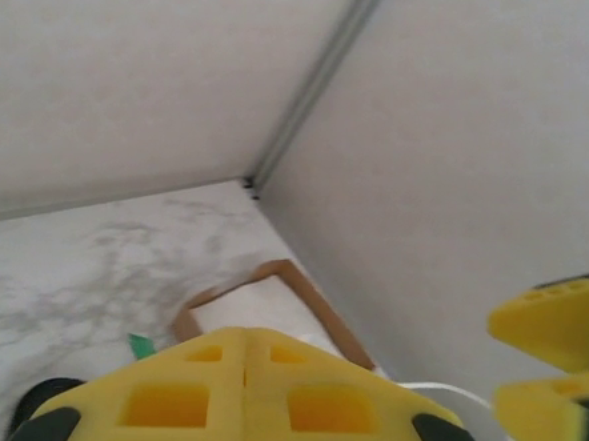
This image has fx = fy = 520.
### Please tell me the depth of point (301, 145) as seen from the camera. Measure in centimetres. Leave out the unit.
95.1

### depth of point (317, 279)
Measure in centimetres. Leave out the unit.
95.4

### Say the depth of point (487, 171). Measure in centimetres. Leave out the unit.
74.0

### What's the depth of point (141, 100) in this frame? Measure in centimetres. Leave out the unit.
68.1

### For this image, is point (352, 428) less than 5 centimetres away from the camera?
No.

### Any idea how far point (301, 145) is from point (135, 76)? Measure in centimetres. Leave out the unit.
38.1

